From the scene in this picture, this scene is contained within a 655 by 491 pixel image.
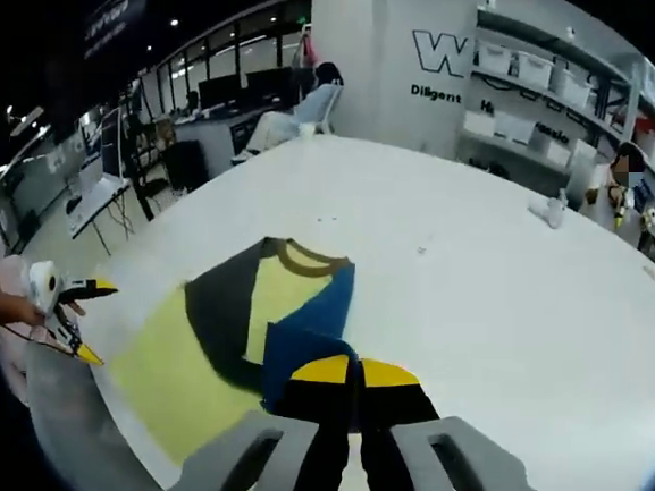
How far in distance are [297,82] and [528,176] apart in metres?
2.53

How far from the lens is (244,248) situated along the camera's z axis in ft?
1.56

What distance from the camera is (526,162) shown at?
1.60 metres

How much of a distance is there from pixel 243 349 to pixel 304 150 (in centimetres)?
78.8

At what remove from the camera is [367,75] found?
1946mm

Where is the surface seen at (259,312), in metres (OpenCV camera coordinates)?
(-0.108, 0.104, 0.357)

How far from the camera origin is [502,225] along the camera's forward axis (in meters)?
0.51

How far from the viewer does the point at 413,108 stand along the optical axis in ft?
6.80

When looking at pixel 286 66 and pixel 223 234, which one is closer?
pixel 223 234

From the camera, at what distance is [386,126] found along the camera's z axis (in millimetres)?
2336

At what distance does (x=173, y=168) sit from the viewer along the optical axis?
2292mm

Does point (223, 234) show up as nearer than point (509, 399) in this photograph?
No

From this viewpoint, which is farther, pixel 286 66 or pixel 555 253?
pixel 286 66

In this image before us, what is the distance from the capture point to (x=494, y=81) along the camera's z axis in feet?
4.74

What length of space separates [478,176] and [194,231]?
918mm

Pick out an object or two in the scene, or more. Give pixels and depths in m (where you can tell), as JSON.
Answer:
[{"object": "blue sleeve", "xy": [315, 327]}, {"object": "table", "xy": [485, 293], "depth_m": 0.358}, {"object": "garment", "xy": [191, 362], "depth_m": 0.288}]

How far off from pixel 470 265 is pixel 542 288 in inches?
7.20

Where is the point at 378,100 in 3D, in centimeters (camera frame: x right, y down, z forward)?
(51.3, -156.4, 219.7)
